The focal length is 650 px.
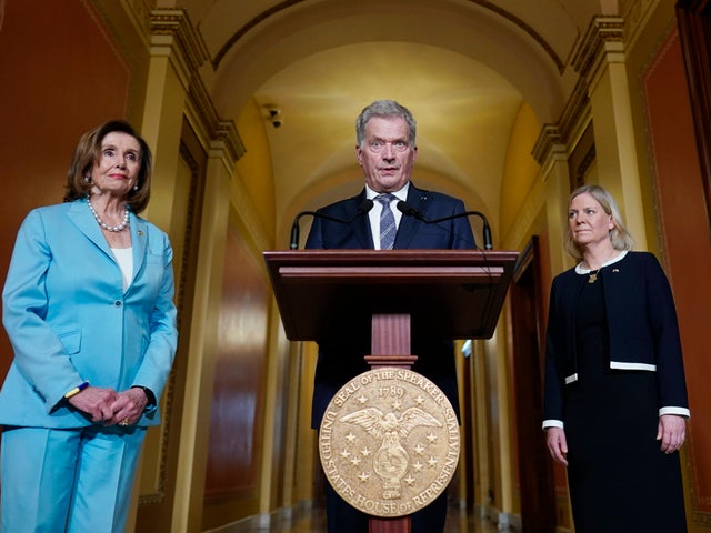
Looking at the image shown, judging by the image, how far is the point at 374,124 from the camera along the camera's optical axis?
1.63m

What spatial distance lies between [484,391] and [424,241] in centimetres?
833

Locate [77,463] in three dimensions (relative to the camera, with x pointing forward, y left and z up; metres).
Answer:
(1.44, 0.62, -0.44)

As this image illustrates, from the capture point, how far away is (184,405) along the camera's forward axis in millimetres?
4759

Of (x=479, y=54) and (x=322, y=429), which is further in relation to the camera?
(x=479, y=54)

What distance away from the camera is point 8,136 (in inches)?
96.5

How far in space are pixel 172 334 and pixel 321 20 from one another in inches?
174

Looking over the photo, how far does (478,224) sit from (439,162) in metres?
1.31

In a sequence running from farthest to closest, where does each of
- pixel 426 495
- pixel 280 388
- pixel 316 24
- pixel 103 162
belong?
pixel 280 388
pixel 316 24
pixel 103 162
pixel 426 495

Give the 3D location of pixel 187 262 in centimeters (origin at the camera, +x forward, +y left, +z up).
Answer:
(488, 127, 3)

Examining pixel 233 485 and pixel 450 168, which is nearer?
pixel 233 485

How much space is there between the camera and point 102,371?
1505 millimetres

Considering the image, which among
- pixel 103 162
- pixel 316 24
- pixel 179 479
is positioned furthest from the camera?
pixel 316 24

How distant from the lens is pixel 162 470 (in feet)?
14.2

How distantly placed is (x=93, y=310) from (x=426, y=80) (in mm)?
6140

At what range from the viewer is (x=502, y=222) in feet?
28.5

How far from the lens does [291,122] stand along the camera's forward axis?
26.0 feet

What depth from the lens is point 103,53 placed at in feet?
11.1

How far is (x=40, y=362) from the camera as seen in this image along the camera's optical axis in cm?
140

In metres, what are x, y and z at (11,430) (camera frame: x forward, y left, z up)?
(1.41, 0.75, -0.36)

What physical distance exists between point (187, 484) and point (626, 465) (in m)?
3.57

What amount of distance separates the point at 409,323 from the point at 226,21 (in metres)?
4.37

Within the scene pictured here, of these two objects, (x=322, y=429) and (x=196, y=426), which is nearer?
(x=322, y=429)
